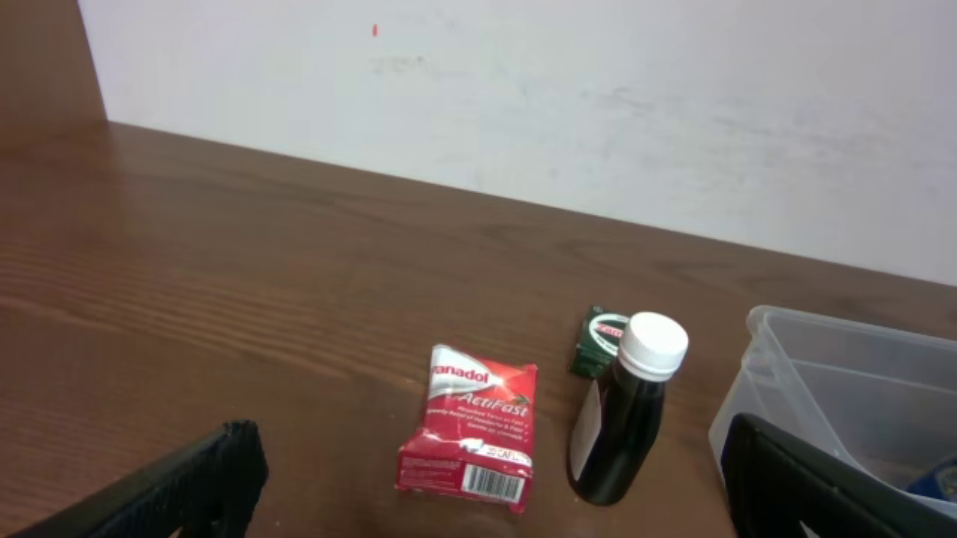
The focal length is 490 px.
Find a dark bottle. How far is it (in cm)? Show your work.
Position in the image: (619, 417)
Endpoints: (587, 393), (660, 422)
Size in pixels = √((660 - 587)² + (422 - 393)²) = 79 px
True size ≈ 4.0 cm
Depth = focal length × true size / size in pixels = 490 × 4.0 / 79 = 24.8 cm
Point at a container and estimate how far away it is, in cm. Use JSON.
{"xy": [848, 381], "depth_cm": 28.4}
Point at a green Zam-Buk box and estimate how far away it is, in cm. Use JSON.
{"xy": [603, 326], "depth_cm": 37.3}
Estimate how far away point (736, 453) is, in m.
0.091
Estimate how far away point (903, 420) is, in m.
0.290
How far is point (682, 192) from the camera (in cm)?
58.8
